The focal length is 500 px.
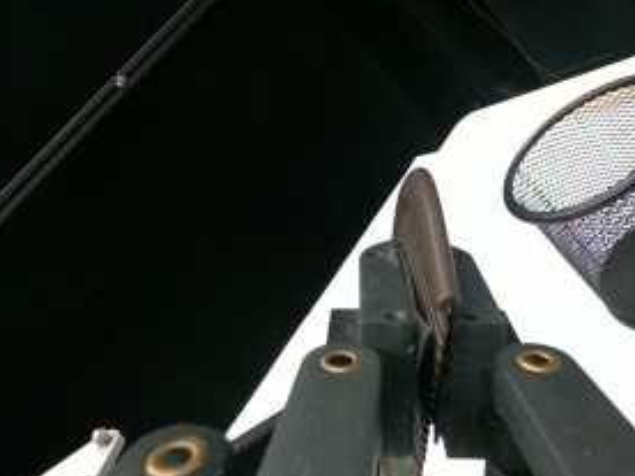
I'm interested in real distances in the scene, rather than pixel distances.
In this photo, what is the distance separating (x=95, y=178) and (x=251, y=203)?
361 mm

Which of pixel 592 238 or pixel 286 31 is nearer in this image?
pixel 592 238

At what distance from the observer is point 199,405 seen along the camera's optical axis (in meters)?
1.275

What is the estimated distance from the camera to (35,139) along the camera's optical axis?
3.640 ft

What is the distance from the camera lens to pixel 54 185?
1.133 m

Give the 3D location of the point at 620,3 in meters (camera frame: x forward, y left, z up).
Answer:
(1.332, -0.849, 0.661)

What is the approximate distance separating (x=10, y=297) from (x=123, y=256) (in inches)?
9.08

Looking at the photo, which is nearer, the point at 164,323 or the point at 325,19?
the point at 164,323

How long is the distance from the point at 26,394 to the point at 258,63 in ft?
3.086

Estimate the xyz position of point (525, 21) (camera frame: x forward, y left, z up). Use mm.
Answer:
(1498, -644, 669)

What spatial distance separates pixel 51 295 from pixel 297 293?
57.6 cm

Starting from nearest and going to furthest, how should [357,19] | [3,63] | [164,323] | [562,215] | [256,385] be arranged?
1. [562,215]
2. [3,63]
3. [164,323]
4. [256,385]
5. [357,19]

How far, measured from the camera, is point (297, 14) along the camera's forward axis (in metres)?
1.374

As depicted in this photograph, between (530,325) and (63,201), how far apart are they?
42.68 inches

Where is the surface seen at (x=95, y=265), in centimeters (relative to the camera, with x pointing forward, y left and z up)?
(117.1, 49.2, -6.3)

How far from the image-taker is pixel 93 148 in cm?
116.0

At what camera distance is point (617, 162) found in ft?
0.790

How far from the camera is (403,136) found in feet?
5.096

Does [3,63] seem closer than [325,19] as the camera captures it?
Yes

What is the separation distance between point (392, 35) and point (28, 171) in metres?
1.012

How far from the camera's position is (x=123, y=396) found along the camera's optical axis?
1206 mm

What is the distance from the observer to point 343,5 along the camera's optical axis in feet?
4.698

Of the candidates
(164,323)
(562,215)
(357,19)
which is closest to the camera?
(562,215)
